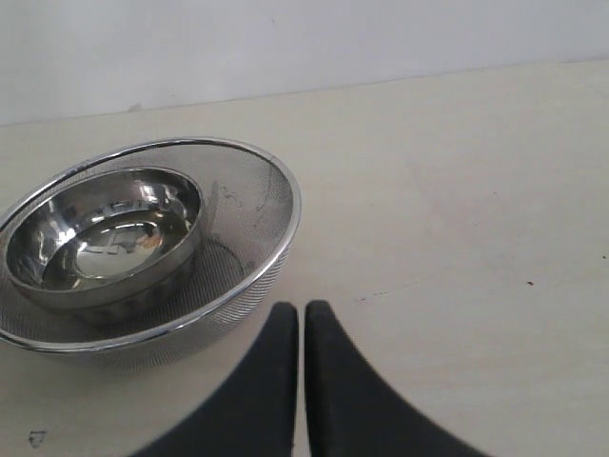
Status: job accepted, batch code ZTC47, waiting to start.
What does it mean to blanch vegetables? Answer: Boil briefly, then chill in ice water
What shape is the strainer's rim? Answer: Round
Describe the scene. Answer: A shiny bowl sits inside a larger mesh strainer on the left of a pale, lightly marked surface. The rest of the surface is mostly empty, with a plain light wall behind it. A dark, blurry part of the gripper shows at the bottom.
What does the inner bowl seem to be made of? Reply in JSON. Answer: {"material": "metal"}
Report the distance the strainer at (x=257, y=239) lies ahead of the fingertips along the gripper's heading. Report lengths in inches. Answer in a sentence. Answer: The along-axis distance from the fingertips to the strainer at (x=257, y=239) works out to 10.0 in.
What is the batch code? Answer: The batch code is ZTC47.
